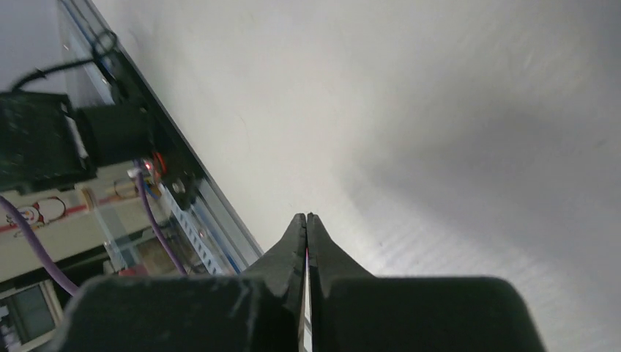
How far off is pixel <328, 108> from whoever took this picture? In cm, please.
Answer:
~18.1 cm
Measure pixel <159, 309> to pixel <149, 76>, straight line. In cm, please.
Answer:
~36.1 cm
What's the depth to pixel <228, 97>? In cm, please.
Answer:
~24.4 cm
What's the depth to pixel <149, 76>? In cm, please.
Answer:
~33.3 cm
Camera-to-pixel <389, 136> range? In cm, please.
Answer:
~15.9 cm
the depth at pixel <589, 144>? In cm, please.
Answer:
~10.8 cm
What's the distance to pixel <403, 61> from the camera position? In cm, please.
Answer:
~14.3 cm
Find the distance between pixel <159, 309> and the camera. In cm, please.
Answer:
~3.2 cm
